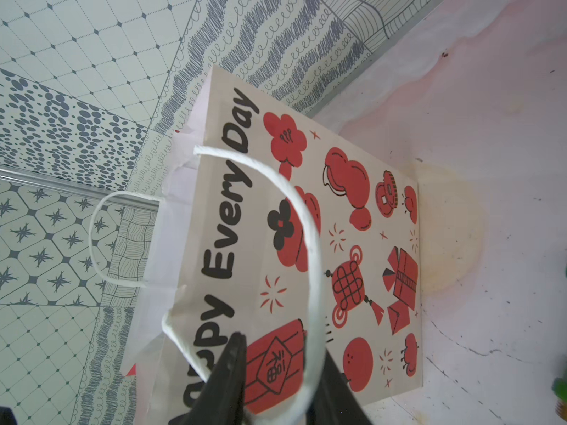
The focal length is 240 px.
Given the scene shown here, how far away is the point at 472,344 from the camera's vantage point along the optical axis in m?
0.234

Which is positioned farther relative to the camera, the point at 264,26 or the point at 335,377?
the point at 264,26

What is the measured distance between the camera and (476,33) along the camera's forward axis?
0.931 ft

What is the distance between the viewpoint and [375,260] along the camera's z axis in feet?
0.738

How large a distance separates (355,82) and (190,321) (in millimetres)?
431

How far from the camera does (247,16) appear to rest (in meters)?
0.352

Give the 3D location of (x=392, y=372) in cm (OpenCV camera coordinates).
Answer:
(9.9, 13.7, 22.6)

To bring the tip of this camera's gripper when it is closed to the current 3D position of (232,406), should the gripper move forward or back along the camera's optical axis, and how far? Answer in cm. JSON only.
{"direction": "back", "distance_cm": 2.8}

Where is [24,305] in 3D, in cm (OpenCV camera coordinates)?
(-68.5, 22.9, 59.4)

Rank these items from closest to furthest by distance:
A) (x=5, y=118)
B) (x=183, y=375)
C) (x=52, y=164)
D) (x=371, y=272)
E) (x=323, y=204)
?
(x=183, y=375) → (x=323, y=204) → (x=371, y=272) → (x=5, y=118) → (x=52, y=164)

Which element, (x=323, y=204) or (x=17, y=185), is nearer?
(x=323, y=204)

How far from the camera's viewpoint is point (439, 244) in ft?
0.888

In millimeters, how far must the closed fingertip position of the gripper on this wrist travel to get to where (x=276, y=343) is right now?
58

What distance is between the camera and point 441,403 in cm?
24.2

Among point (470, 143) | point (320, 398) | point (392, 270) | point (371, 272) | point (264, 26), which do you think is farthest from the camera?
point (264, 26)

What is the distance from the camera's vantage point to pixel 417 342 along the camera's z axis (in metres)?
0.258

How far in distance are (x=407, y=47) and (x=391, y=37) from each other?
0.201ft

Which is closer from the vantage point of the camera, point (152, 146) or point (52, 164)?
point (152, 146)

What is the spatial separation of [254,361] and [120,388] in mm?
810

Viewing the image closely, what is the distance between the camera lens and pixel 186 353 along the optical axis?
4.43 inches

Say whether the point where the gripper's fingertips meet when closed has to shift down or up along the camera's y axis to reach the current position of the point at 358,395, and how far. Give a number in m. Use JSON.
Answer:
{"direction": "down", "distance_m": 0.084}

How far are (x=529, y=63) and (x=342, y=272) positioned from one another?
26.8cm

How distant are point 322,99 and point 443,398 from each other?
18.30 inches

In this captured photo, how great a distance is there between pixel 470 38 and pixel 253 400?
405 millimetres

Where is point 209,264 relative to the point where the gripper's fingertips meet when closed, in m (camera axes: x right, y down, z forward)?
(-0.035, -0.023, 0.030)

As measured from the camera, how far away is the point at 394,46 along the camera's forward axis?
36.7 centimetres

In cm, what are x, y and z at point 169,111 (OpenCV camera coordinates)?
(-25.1, -20.6, 50.3)
